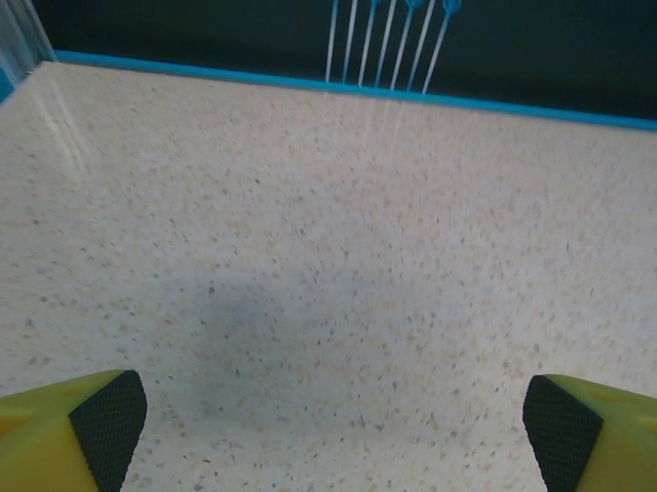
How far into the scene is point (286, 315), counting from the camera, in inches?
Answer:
9.9 inches
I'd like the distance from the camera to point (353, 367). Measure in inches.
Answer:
9.2 inches
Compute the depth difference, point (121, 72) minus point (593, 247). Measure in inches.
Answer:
3.4 inches
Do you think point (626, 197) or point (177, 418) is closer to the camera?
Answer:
Point (177, 418)
